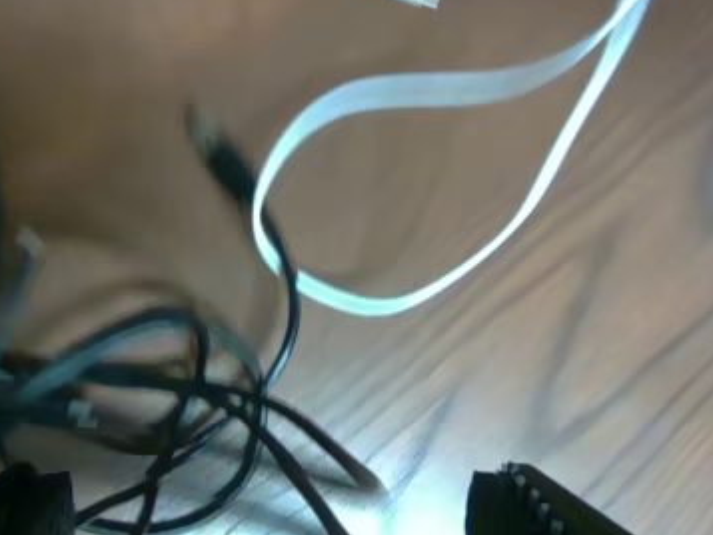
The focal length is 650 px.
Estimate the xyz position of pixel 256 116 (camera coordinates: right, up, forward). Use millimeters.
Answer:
(-43, 64, 272)

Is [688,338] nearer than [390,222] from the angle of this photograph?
No

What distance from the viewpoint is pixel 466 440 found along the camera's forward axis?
0.950ft

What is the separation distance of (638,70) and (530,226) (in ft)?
0.321

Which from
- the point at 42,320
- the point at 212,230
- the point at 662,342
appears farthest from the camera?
the point at 662,342

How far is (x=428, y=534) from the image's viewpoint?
28.1cm

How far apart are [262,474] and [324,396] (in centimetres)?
4.1

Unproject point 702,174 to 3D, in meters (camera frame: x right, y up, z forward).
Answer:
(0.166, 0.045, 0.338)

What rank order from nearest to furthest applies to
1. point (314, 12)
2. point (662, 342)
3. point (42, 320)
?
point (42, 320)
point (314, 12)
point (662, 342)

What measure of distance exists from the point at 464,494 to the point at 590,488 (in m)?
0.061

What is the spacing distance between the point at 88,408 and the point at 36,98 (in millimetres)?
125

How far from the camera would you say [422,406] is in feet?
0.934

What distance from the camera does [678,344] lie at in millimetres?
326

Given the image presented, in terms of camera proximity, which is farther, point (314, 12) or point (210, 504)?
point (314, 12)

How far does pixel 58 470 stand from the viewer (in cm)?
23.7

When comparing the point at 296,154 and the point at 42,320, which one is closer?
the point at 42,320

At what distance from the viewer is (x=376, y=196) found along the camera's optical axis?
0.285 meters

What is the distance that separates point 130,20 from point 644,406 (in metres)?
0.286

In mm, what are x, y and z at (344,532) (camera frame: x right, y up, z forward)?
(-6, -110, 270)

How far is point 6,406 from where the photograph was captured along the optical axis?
0.233 m

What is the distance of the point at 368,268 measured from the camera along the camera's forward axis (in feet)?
0.925

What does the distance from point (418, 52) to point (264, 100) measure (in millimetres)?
75

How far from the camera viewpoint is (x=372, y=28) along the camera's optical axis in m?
0.291
